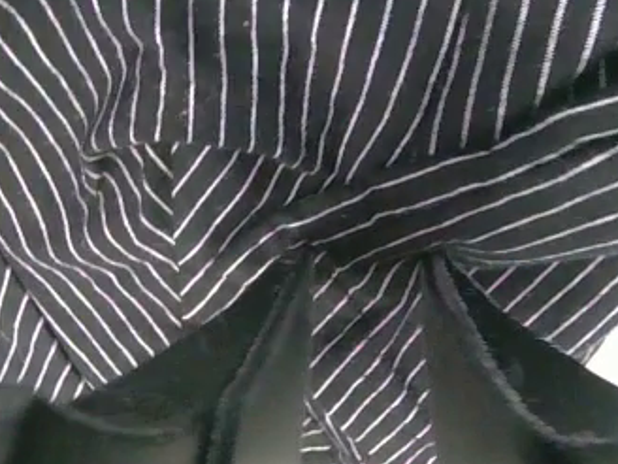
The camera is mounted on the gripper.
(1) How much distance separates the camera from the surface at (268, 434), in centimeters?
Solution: 8.6 centimeters
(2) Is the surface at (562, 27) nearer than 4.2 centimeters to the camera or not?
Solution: no
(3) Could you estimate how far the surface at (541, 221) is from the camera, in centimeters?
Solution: 12.2 centimeters
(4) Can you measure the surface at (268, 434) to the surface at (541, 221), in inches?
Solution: 2.4 inches
